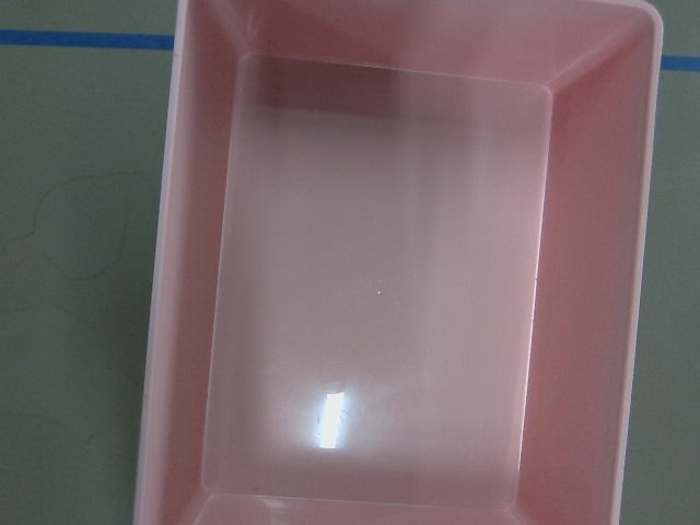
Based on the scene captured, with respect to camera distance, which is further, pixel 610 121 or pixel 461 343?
pixel 461 343

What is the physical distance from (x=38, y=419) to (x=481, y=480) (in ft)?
1.013

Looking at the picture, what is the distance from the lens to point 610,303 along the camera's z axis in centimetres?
27.9

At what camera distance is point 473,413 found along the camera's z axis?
0.357 meters

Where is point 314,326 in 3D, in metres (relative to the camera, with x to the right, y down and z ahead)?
(-0.026, 0.045, 0.350)

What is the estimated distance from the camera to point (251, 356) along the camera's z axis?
0.347 m

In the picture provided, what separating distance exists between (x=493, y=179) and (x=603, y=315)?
0.121 m

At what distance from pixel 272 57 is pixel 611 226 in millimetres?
241

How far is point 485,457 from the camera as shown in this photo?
0.358 m

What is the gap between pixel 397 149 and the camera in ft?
1.155

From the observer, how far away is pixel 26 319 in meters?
0.341

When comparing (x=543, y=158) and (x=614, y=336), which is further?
(x=543, y=158)

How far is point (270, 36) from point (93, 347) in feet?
0.780

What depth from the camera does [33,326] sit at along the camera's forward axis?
341 millimetres

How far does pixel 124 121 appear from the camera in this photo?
1.123ft

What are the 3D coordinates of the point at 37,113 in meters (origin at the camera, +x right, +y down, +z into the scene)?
(-0.211, -0.099, 0.339)

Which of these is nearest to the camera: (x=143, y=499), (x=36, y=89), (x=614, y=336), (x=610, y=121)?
(x=143, y=499)

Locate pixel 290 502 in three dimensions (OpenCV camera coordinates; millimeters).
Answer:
(-42, 166, 347)

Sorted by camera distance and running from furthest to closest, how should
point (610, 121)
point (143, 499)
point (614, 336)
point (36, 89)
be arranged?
point (36, 89), point (610, 121), point (614, 336), point (143, 499)

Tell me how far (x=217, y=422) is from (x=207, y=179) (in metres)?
0.165

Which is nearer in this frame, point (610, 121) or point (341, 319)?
point (610, 121)

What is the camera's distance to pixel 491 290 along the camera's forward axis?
357 mm

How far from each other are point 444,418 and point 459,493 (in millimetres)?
55
